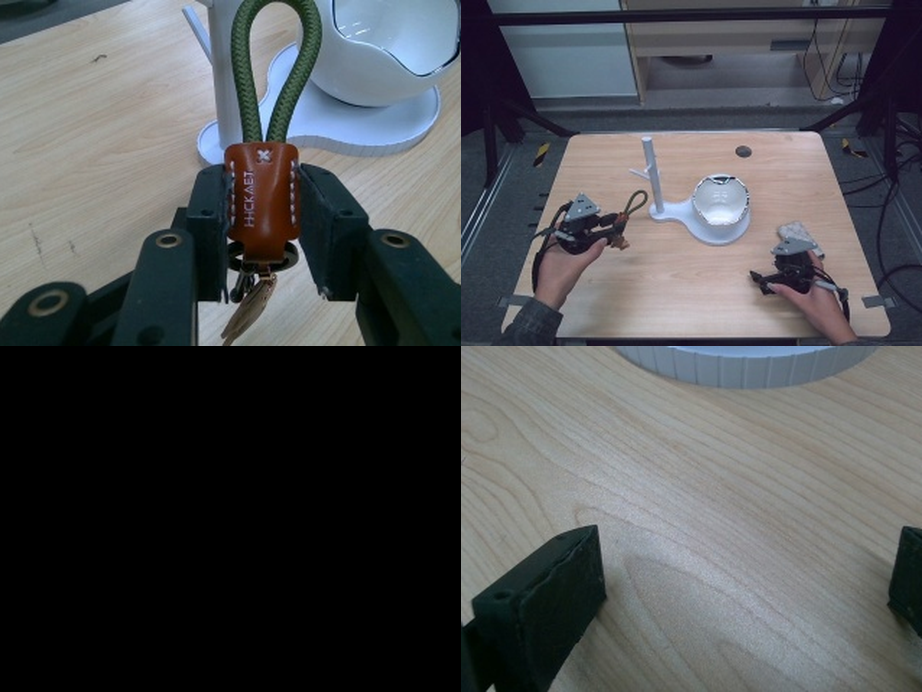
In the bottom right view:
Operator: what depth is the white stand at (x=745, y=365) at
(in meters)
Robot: Approx. 0.128 meters.
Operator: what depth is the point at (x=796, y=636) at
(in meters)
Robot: Approx. 0.089 meters.
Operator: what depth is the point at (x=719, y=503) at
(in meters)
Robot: Approx. 0.111 meters.
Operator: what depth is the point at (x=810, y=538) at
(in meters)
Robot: Approx. 0.102 meters.
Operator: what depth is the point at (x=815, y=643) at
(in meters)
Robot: Approx. 0.087 meters.
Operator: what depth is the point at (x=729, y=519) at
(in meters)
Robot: Approx. 0.108 meters.
